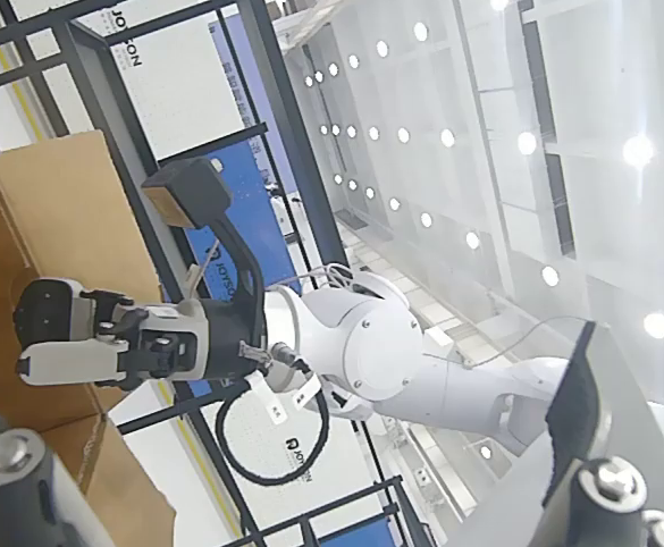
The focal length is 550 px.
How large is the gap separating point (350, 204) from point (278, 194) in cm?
493.3

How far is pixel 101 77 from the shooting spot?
1103 millimetres

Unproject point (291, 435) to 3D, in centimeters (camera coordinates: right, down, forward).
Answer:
(-26.9, 106.3, 352.3)

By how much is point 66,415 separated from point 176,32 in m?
2.83

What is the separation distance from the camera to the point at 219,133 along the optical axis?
302.7 centimetres

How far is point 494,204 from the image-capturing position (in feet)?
22.24

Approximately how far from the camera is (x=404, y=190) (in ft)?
26.30

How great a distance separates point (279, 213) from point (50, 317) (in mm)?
2970

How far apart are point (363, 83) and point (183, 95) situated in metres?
5.40

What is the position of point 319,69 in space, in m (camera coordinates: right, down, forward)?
(-0.182, -2.928, 7.970)

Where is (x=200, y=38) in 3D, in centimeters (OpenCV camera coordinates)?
(-69.2, -123.6, 288.4)

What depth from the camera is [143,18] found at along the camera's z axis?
8.816 feet

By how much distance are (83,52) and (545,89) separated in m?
5.67

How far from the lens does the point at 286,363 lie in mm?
368

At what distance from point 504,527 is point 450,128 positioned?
7.00 meters

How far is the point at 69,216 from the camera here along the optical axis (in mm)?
451

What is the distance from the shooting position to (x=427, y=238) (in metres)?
7.95

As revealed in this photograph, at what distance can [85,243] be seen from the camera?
0.46 meters
